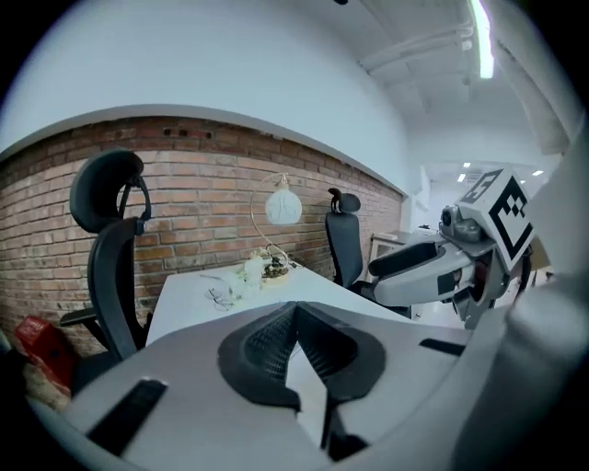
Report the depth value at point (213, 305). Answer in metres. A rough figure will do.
Somewhere near 0.34 metres.
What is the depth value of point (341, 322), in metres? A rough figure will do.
0.07 metres, roughly.
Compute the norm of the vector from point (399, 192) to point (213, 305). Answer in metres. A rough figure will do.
roughly 2.91 metres
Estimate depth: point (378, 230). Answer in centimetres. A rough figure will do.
Point (378, 230) sits about 167 centimetres away.
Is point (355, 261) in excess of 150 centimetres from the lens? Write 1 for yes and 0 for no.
0
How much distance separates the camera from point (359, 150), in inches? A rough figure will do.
It's 37 inches away.
